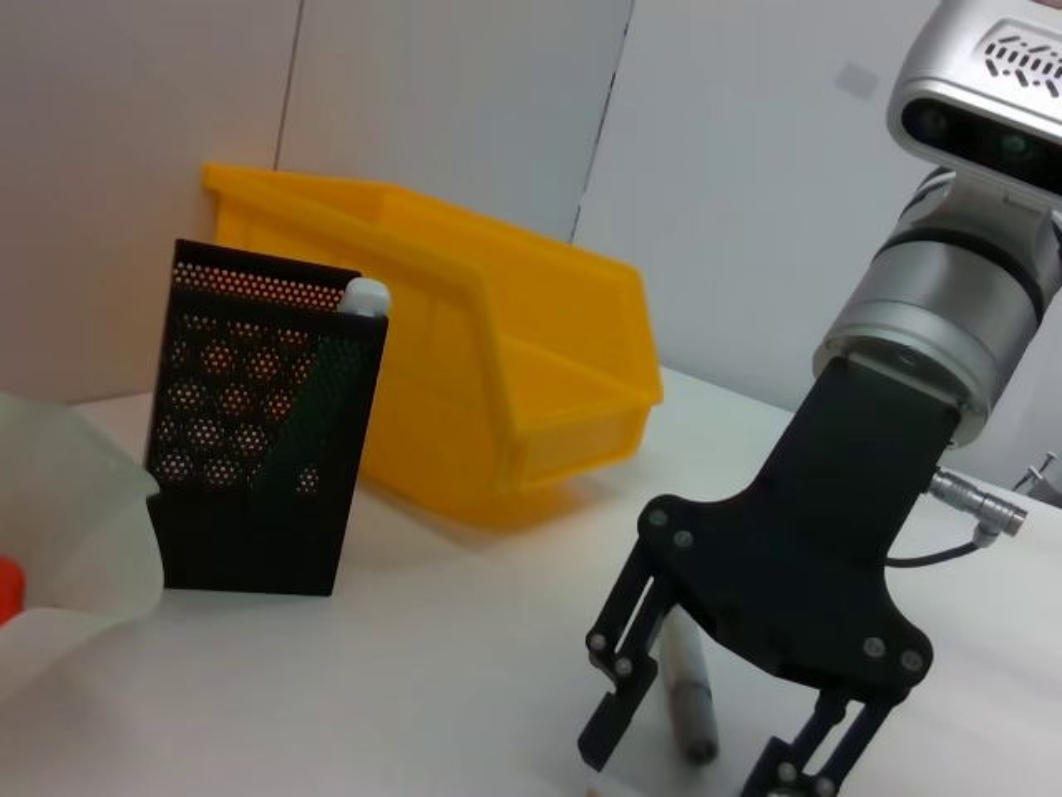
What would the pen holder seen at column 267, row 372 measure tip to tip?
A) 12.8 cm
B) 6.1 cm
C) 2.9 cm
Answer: A
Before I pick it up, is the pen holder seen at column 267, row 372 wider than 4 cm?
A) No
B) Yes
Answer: B
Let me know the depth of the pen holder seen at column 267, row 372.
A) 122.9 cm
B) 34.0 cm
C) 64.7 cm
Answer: B
